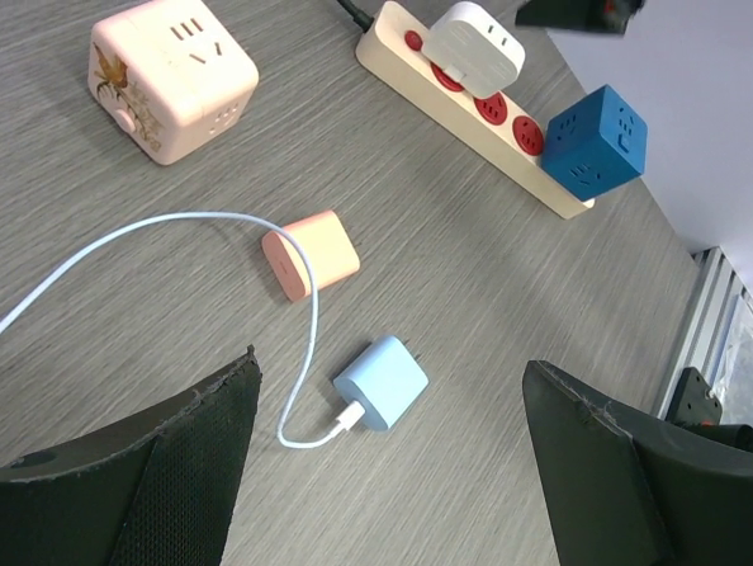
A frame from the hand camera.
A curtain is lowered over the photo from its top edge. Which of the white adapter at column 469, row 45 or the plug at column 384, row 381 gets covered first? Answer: the white adapter
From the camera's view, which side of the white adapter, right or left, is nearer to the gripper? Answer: left
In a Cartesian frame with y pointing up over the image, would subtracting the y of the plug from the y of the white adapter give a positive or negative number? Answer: positive
